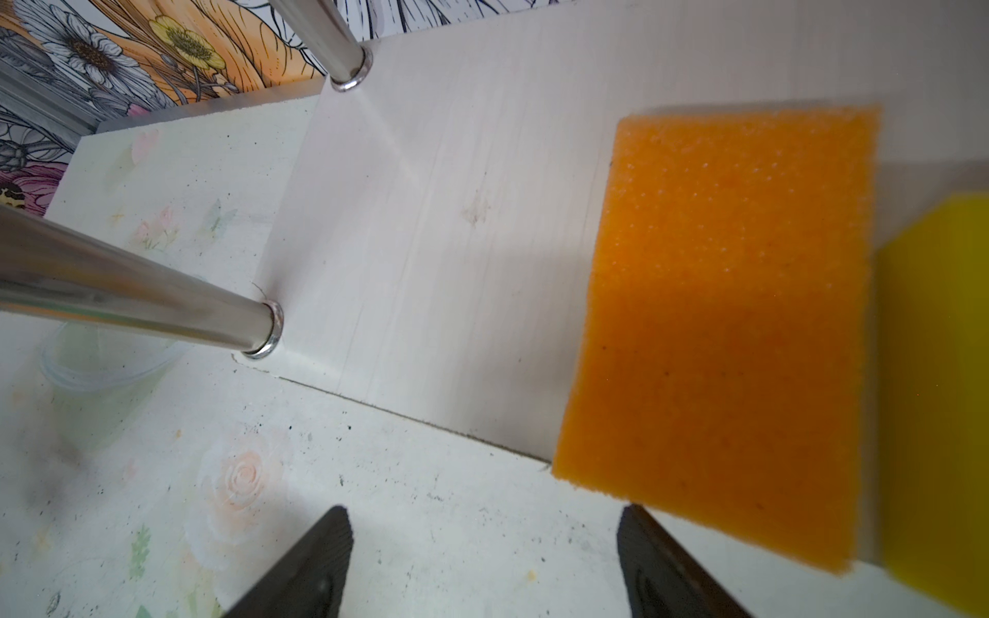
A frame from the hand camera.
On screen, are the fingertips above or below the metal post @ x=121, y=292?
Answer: below
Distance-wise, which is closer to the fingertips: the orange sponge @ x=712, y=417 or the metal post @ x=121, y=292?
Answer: the orange sponge
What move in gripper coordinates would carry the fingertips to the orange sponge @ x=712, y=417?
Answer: right 2.4 inches, up 1.0 inches, forward 0.4 inches
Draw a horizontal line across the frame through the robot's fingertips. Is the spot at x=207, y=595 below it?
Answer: yes
